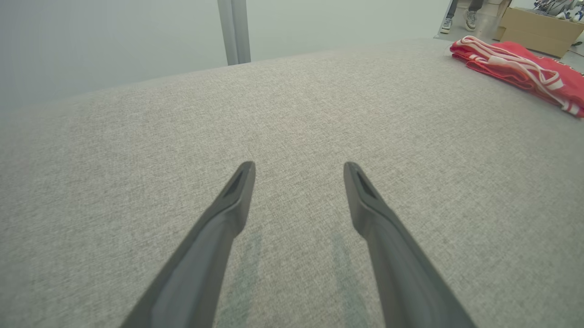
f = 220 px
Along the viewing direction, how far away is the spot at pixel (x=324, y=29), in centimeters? 72.9 centimeters
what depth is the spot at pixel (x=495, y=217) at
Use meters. 0.148 meters
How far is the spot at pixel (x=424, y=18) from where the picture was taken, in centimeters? 94.1 centimeters
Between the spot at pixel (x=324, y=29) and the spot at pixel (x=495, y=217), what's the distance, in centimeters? 74.5 centimeters
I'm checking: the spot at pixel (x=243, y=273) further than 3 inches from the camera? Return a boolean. true
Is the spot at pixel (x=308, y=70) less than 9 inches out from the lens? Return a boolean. false
